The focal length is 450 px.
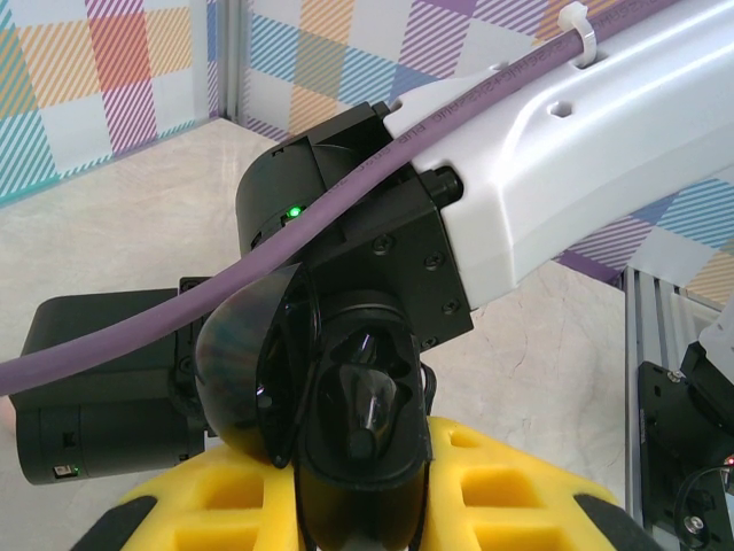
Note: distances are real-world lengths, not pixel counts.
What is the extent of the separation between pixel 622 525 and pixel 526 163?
0.087m

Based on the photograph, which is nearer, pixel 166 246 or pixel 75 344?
pixel 75 344

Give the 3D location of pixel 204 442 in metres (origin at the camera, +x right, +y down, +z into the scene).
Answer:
(-0.057, 0.061, 0.165)

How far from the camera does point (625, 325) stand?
0.577 metres

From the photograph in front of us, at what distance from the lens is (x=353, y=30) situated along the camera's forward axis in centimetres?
68.5

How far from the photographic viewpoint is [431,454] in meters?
0.071

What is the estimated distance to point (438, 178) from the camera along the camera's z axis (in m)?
0.118

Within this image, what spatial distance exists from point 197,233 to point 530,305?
1.381 feet

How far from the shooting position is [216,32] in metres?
0.741

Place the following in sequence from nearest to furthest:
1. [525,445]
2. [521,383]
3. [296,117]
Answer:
[525,445], [521,383], [296,117]

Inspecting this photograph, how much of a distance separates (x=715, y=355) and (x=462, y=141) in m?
0.363

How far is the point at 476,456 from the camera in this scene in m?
0.071

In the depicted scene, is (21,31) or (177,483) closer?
(177,483)

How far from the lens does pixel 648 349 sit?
0.549m

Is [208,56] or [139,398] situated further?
[208,56]

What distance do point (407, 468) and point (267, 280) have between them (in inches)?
1.76

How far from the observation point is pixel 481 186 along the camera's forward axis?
116 mm

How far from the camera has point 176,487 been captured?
6.4 centimetres

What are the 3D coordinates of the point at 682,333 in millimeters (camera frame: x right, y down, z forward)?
(424, 74, 586)

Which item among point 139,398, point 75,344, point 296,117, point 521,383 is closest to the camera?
point 75,344

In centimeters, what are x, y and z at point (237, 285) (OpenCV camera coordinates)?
(-2.9, 0.2, 10.7)

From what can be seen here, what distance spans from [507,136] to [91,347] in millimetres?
114

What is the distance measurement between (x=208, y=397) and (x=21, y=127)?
24.24 inches
